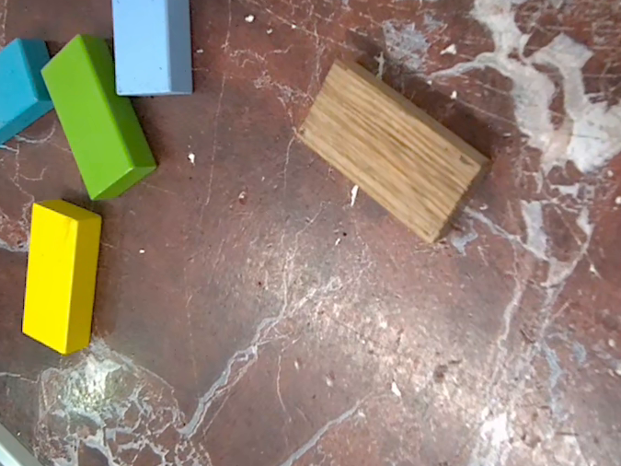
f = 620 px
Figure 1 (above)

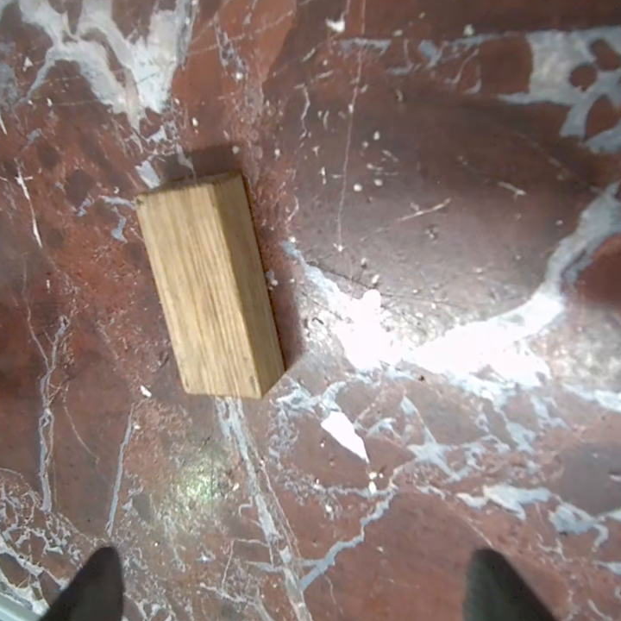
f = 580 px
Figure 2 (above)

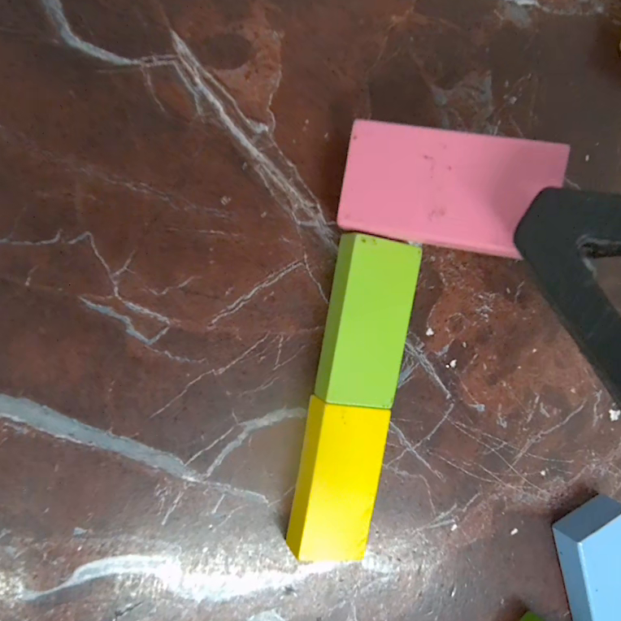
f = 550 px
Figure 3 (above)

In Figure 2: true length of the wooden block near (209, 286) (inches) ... 2.3
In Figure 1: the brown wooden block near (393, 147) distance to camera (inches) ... 7.9
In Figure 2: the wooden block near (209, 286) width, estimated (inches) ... 1.3
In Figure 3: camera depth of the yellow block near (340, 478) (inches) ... 7.0
